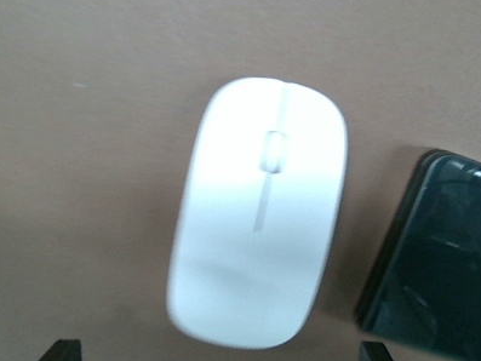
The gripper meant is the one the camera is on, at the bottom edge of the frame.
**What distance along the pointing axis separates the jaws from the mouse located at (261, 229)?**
approximately 21 mm

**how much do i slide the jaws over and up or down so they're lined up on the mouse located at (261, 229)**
right by 14 mm; up by 39 mm

